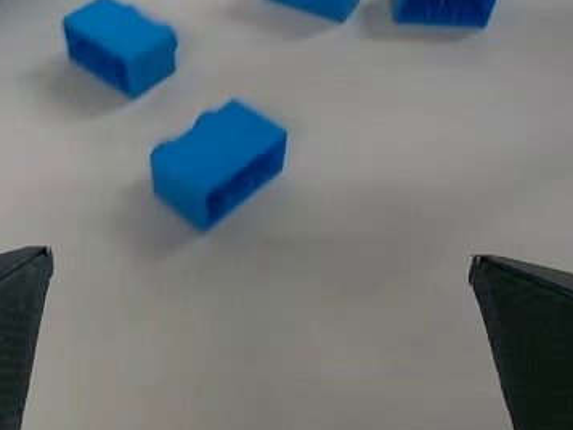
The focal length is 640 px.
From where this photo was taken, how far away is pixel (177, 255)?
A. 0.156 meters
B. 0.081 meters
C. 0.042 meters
A

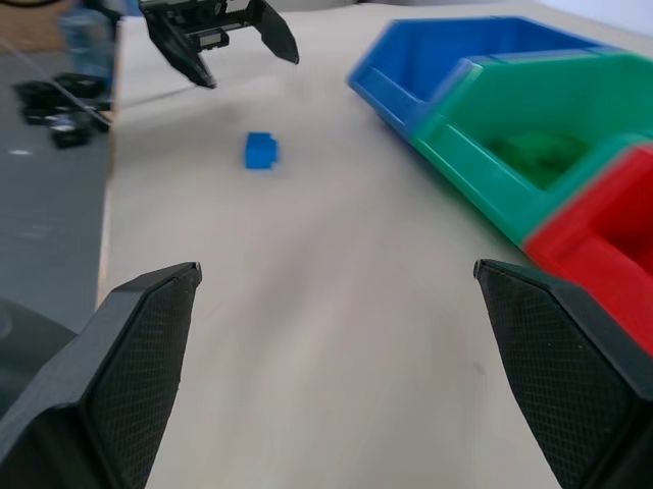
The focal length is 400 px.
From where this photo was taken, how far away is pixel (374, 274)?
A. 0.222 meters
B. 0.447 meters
A

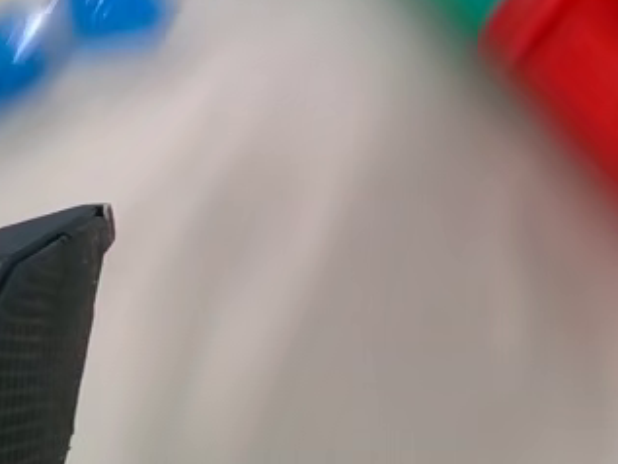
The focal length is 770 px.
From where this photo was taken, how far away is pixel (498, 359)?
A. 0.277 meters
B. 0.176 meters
B

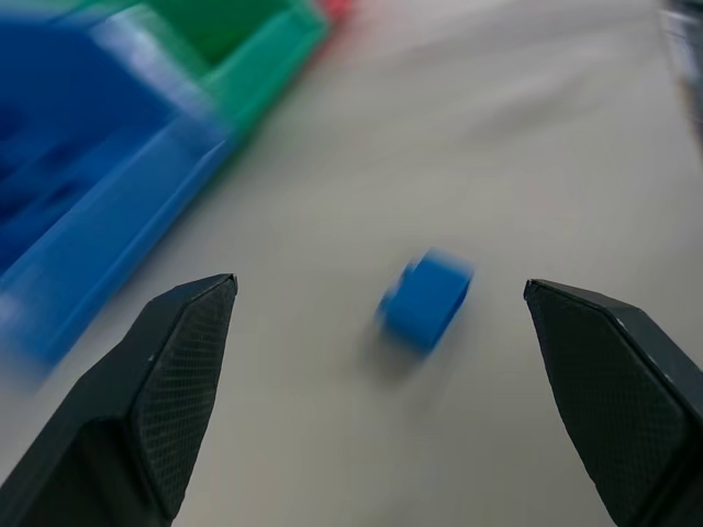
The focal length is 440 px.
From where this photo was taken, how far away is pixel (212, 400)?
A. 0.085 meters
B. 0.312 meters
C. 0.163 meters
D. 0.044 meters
A

